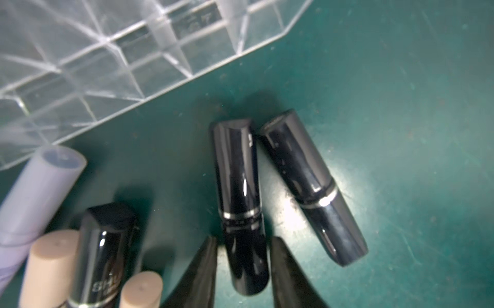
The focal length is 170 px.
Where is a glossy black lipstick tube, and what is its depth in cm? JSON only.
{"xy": [236, 170], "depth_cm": 7.0}
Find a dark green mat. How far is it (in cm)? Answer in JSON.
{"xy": [401, 133], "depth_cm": 9.2}
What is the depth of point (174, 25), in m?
0.074
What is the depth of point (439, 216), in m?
0.103
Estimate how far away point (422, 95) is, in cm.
8.9
